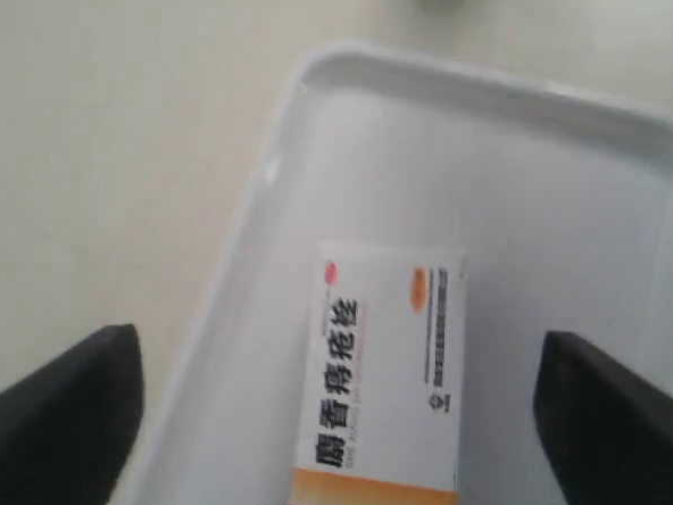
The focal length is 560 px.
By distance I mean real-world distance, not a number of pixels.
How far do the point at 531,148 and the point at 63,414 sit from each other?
22.0 cm

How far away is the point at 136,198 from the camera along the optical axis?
275mm

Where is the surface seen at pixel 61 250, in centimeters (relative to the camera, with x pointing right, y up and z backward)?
(-13.3, 0.1, -27.4)

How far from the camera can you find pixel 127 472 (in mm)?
236

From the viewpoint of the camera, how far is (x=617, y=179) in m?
0.242

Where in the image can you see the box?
[389,370]

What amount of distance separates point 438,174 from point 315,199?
0.190 feet

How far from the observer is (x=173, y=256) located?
0.869 ft

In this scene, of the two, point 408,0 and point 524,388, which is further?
point 408,0

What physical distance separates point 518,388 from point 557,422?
121 millimetres

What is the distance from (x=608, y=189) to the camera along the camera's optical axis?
242 mm

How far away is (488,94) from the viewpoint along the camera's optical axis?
0.849ft

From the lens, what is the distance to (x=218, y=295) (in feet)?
0.840

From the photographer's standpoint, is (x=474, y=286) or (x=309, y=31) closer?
(x=474, y=286)

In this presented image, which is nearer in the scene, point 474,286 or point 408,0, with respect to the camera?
point 474,286

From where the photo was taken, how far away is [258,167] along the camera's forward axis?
26.8cm

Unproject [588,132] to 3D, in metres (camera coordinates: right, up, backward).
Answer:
(0.112, 0.053, -0.247)

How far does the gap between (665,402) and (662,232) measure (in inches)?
6.67
